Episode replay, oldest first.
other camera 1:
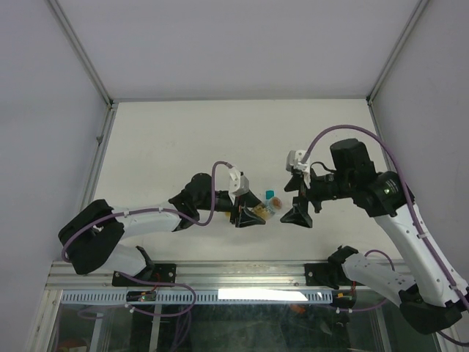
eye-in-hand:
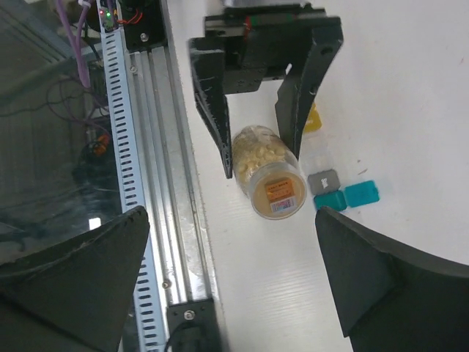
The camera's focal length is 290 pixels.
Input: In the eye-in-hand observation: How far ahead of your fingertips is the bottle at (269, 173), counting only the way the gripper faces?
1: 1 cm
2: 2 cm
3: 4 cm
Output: 3
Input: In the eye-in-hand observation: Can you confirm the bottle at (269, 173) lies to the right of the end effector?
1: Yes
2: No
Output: 1
